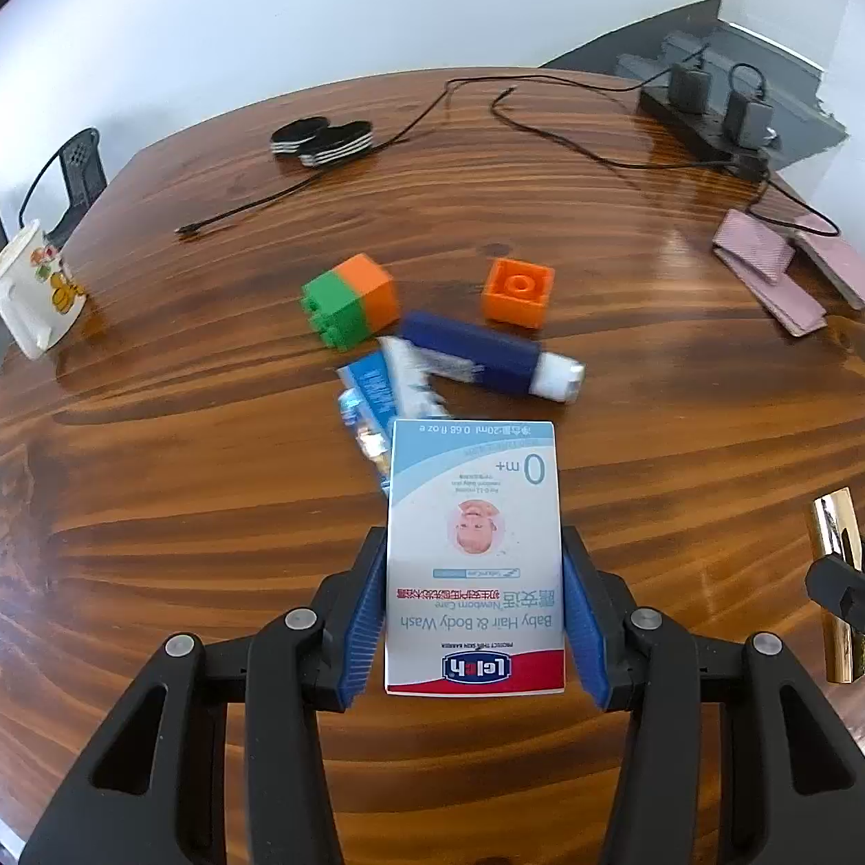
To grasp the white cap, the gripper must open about 21 millimetres.
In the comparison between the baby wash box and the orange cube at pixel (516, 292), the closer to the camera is the baby wash box.
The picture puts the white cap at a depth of 184 millimetres.
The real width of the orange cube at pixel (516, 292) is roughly 34 millimetres.
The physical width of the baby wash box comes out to 44 millimetres.
